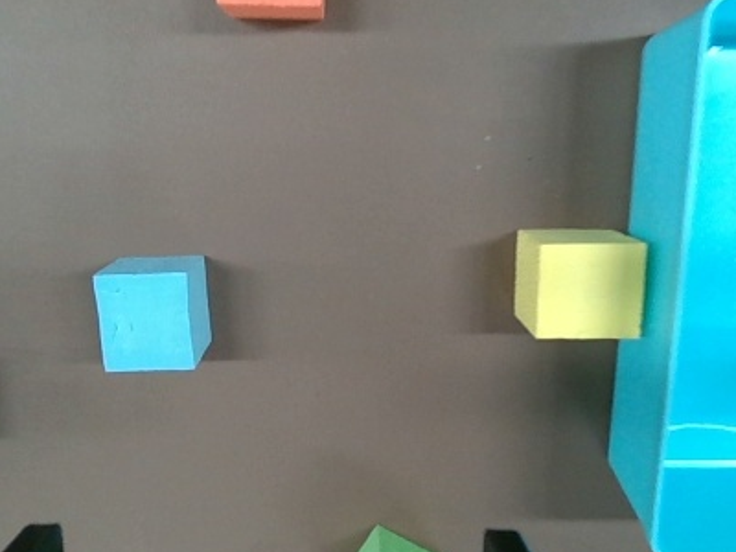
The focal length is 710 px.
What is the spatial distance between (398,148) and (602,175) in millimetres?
137

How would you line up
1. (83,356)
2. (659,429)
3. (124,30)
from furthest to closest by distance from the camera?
(83,356), (124,30), (659,429)

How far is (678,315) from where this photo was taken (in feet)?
1.314

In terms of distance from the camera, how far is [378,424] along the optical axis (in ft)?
1.687

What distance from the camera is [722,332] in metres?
0.507

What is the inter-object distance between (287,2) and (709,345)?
1.196ft

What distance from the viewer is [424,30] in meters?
0.459

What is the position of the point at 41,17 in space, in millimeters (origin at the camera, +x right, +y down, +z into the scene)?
(-211, -168, 449)

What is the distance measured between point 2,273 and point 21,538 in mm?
397

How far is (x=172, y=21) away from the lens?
0.453 m

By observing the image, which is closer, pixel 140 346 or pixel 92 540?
pixel 140 346

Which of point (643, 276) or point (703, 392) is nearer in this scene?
point (643, 276)

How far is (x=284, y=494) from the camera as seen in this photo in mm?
524

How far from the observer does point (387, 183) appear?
47.9 cm

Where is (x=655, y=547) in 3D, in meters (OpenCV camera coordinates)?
(0.172, 0.162, 0.431)

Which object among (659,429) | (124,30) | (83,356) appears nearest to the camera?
(659,429)

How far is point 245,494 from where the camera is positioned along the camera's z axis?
52.3 centimetres

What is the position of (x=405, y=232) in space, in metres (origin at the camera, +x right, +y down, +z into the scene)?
(0.025, -0.029, 0.486)

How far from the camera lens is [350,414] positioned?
0.512 metres

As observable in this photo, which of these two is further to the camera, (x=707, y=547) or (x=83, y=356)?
(x=83, y=356)

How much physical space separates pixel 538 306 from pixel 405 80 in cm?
16.8

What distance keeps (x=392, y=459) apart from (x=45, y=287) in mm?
277

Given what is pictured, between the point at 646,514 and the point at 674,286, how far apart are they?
144 millimetres
